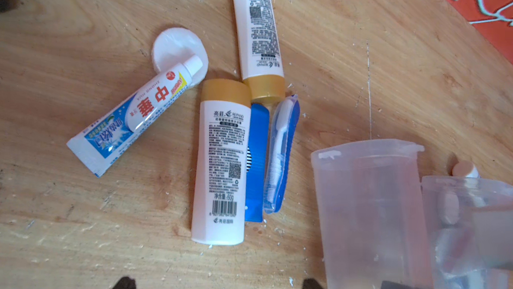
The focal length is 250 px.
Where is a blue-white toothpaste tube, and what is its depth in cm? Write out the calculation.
Pixel: (106, 138)
Edge pixels: (81, 161), (193, 54)
Apparent size = √((193 − 81)² + (161 − 54)²) = 155 px
Actual size ≈ 10.4 cm
Distance = focal length × actual size / apparent size = 250 × 10.4 / 155 = 16.8 cm
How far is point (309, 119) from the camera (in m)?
0.264
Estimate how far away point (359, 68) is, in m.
0.313
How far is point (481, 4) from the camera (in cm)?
48.5
